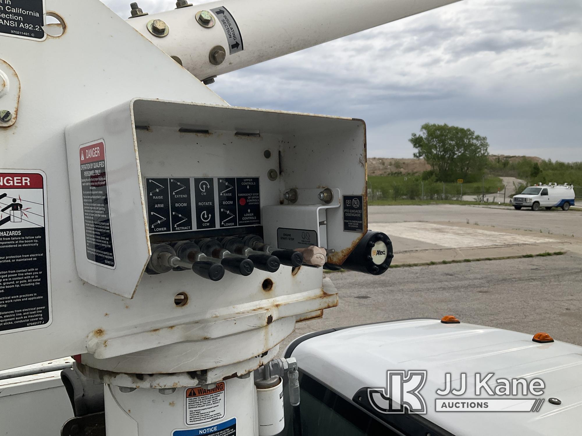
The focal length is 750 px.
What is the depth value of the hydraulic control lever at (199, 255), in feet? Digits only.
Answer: 4.5
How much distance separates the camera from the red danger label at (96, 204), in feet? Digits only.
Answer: 4.5
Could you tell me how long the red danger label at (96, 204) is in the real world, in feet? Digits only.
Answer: 0.7
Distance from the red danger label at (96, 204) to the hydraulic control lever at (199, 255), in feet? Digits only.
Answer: 0.7
